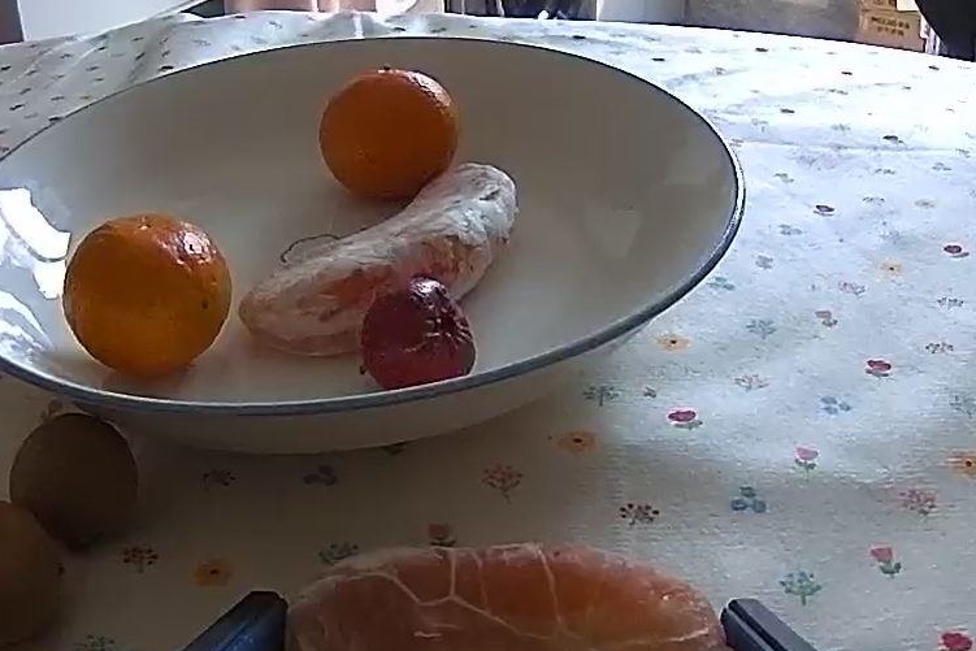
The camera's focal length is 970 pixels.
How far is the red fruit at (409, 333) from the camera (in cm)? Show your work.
True span ≈ 2.4 cm
Opposite edges: (360, 343), (467, 322)
Span in pixels = sqrt((467 - 360)^2 + (343 - 322)^2) = 109 px
Depth = focal length * true span / span in pixels = 970 * 2.4 / 109 = 21.4 cm
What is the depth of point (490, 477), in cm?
20.3
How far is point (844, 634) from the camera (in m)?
0.168
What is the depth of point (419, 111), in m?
0.276
